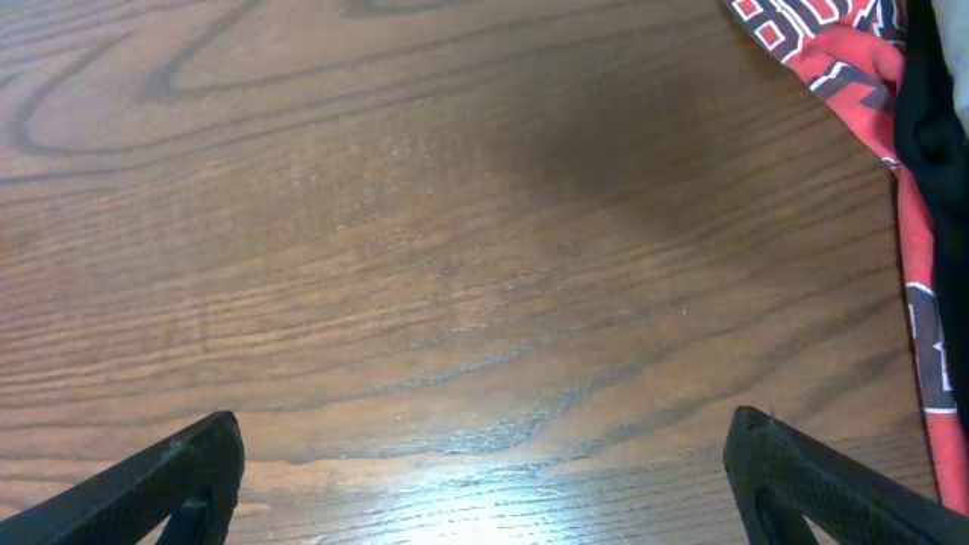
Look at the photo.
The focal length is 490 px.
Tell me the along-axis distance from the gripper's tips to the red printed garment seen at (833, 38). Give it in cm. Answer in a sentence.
Moving straight along its axis, the tool tip reaches the level of the red printed garment seen at (833, 38) after 14.7 cm.
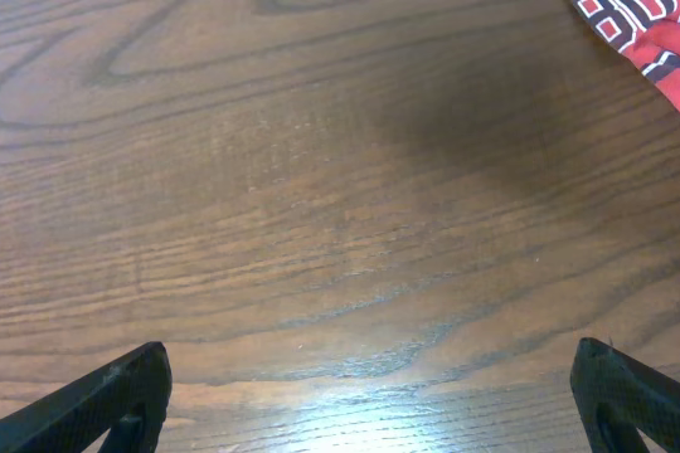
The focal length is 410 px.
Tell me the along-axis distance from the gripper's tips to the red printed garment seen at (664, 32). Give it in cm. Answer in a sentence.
Moving straight along its axis, the tool tip reaches the level of the red printed garment seen at (664, 32) after 14.6 cm.
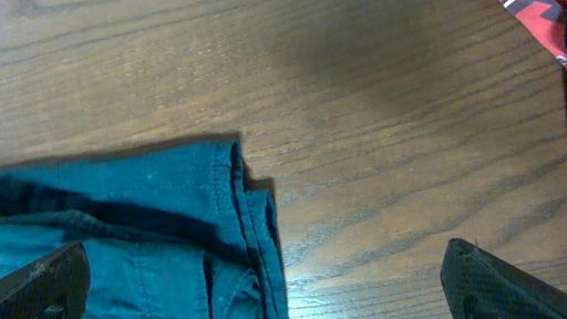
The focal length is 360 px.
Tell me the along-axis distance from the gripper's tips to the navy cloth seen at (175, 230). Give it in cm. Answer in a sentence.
Moving straight along its axis, the tool tip reaches the level of the navy cloth seen at (175, 230) after 12.0 cm.
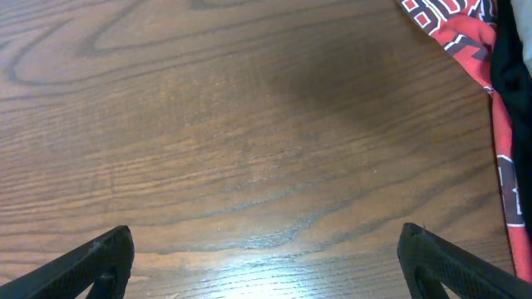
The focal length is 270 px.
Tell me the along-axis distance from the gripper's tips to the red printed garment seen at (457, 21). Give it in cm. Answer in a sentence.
Moving straight along its axis, the tool tip reaches the level of the red printed garment seen at (457, 21) after 14.7 cm.
